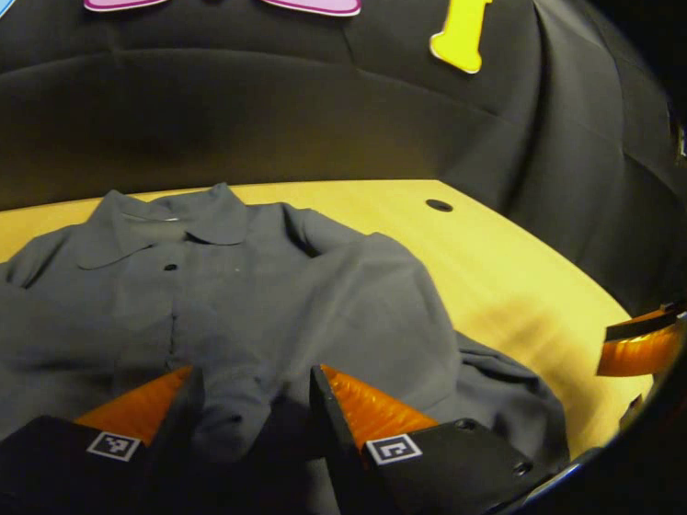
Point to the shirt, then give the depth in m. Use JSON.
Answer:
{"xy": [224, 308], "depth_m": 0.220}

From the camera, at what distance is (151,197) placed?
1.160 ft

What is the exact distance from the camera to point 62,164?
0.247 m

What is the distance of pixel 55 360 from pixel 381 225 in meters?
0.394

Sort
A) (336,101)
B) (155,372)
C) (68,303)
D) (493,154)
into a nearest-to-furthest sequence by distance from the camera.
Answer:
(155,372), (68,303), (336,101), (493,154)

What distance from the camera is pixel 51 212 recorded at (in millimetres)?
265

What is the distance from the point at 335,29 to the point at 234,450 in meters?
0.476

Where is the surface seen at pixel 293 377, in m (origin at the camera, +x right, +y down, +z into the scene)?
(-0.027, 0.088, 0.174)

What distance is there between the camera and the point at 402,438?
7.5 cm

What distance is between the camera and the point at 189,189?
388 mm

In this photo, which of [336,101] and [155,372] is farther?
[336,101]

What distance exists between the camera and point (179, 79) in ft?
0.818

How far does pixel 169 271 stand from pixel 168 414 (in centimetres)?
20.5

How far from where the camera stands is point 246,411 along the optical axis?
133 mm

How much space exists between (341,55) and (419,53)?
0.468ft

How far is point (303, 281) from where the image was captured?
25.8 cm

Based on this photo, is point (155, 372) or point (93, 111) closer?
point (155, 372)

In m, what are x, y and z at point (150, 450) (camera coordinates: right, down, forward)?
(-0.050, 0.068, 0.055)

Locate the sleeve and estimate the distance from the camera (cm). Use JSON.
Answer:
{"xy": [234, 363], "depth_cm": 16.7}
